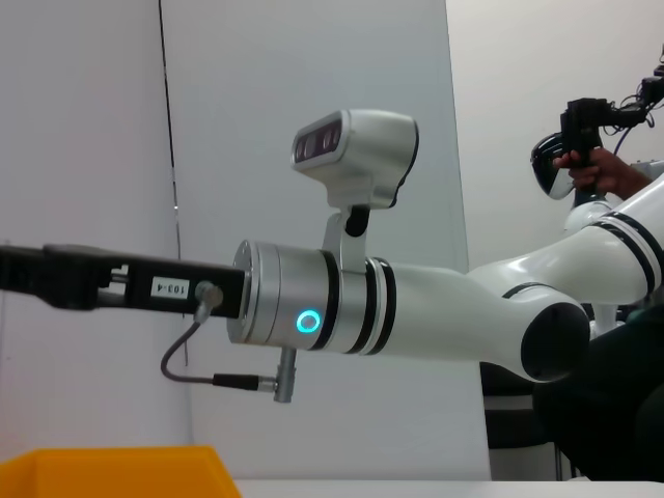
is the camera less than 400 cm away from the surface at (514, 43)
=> Yes.
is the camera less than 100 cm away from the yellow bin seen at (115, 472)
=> Yes.
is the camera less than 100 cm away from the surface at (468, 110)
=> No.
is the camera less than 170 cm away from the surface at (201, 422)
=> Yes.
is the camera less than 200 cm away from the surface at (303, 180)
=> Yes.
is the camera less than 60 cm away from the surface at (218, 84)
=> No.
